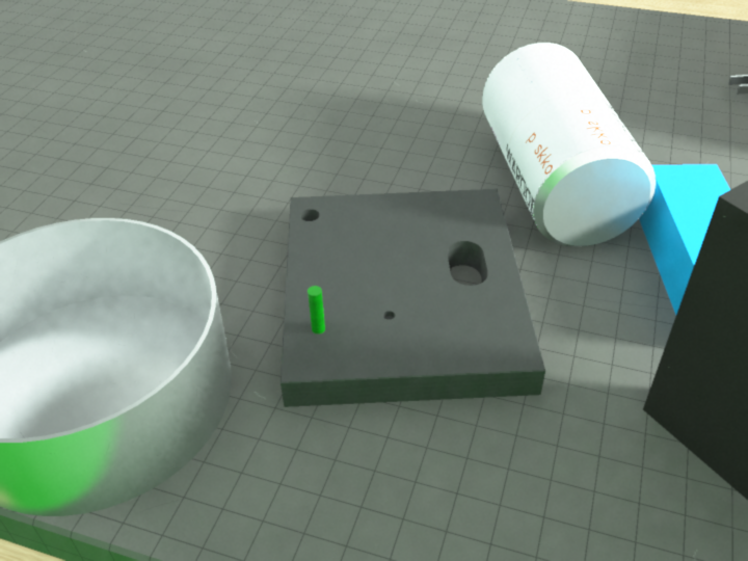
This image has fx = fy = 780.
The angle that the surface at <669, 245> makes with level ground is 90 deg.
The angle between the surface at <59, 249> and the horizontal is 89 deg.
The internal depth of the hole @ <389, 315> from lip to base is 0.4 cm.
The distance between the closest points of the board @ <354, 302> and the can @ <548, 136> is 1.1 cm.
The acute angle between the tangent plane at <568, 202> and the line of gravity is 0 deg.
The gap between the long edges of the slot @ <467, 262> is 1.9 cm.
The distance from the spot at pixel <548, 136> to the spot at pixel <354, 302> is 13.7 cm.
